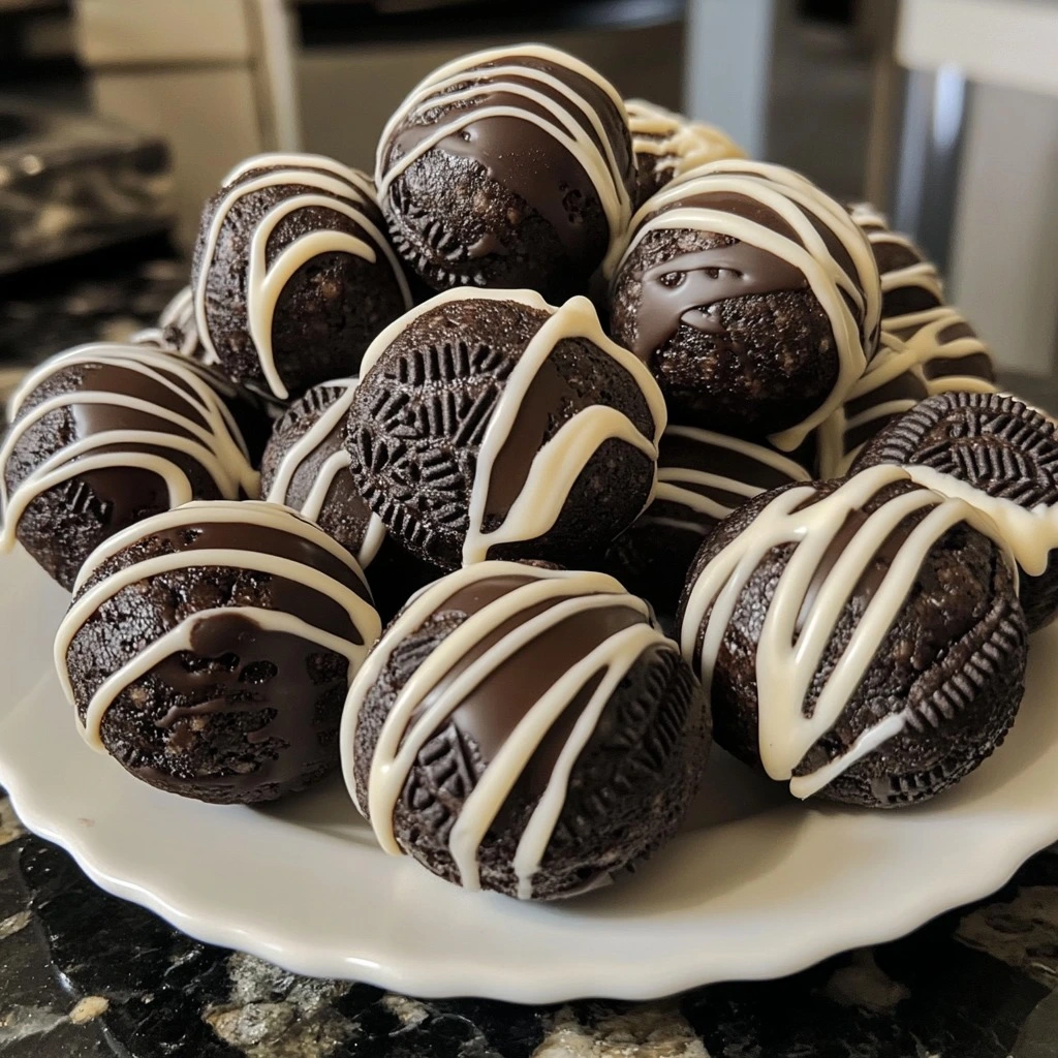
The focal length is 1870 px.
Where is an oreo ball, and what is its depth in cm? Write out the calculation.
Pixel: (526, 730)
Edges: (342, 730), (707, 734)
Size in the image = √((707 - 342)² + (734 - 730)²) = 365 px
True size ≈ 4.0 cm
Distance from the camera = focal length × true size / size in the image = 1870 × 4.0 / 365 = 20.5 cm
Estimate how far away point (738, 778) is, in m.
0.234
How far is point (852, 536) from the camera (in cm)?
21.5
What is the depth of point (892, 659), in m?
0.210
